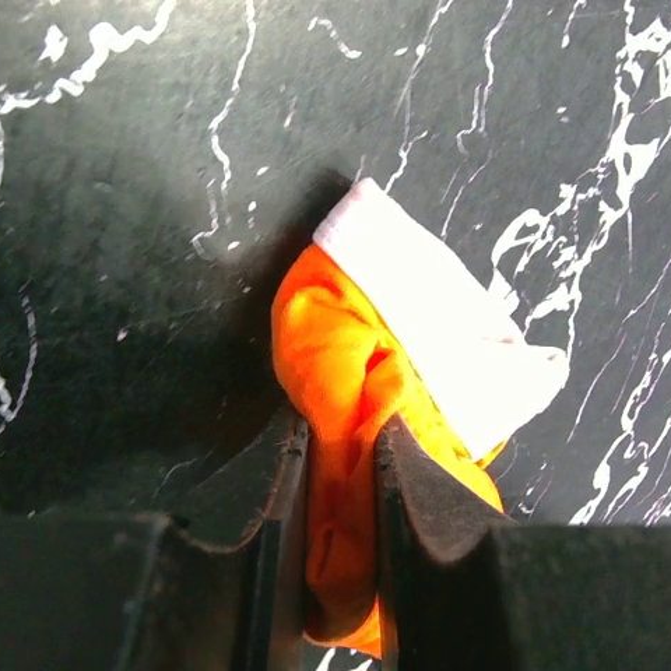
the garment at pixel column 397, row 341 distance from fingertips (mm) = 24
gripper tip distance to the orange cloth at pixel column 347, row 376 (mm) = 27
